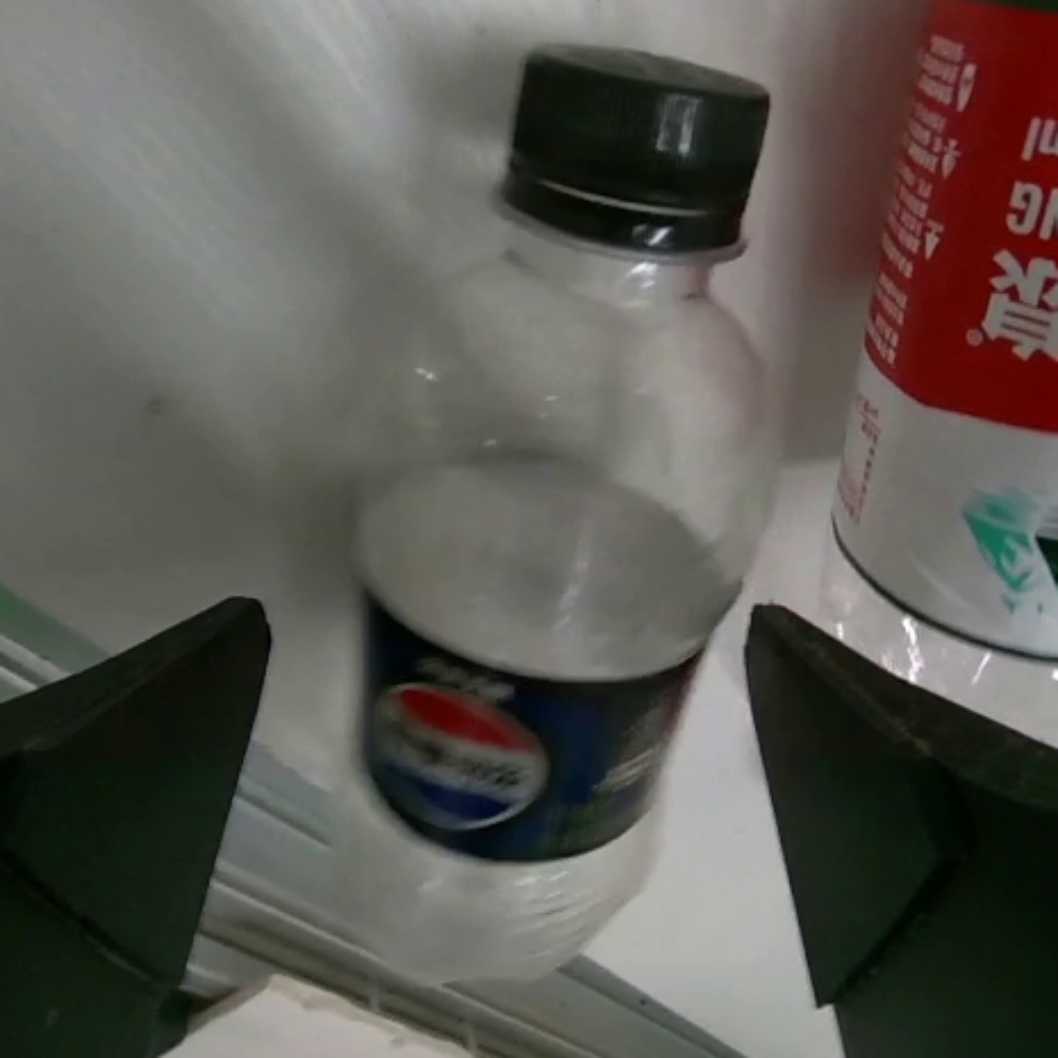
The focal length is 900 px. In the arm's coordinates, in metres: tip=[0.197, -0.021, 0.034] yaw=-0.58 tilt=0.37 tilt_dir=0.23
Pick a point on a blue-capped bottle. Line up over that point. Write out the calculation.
Blue-capped bottle: at (563, 513)
Where the gripper would land: (501, 621)
Error right in the image ~ 0.004 m
Error up in the image ~ 0.035 m
Image right, in the arm's axes = (cos(yaw), sin(yaw)) = (cos(-0.58), sin(-0.58)) = (0.836, -0.548)
Image up, in the arm's axes = (-sin(yaw), cos(yaw)) = (0.548, 0.836)
Move = error right * image right + error up * image up = 0.004 * (0.836, -0.548) + 0.035 * (0.548, 0.836) = (0.023, 0.027) m
New position = tip + move = (0.197, -0.021) + (0.023, 0.027) = (0.220, 0.006) m
Distance to move = sqrt(0.023**2 + 0.027**2) = 0.035 m
Lined up before moving (within 0.02 m)? 0.035 >= 0.02, so no
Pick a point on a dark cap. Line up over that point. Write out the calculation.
Dark cap: at (633, 153)
Where the gripper would land: (501, 621)
Error right in the image ~ 0.016 m
Error up in the image ~ 0.075 m
Image right, in the arm's axes = (cos(yaw), sin(yaw)) = (cos(-0.58), sin(-0.58)) = (0.836, -0.548)
Image up, in the arm's axes = (-sin(yaw), cos(yaw)) = (0.548, 0.836)
Move = error right * image right + error up * image up = 0.016 * (0.836, -0.548) + 0.075 * (0.548, 0.836) = (0.054, 0.054) m
New position = tip + move = (0.197, -0.021) + (0.054, 0.054) = (0.251, 0.033) m
Distance to move = sqrt(0.054**2 + 0.054**2) = 0.076 m
Lined up before moving (within 0.02 m)? 0.076 >= 0.02, so no
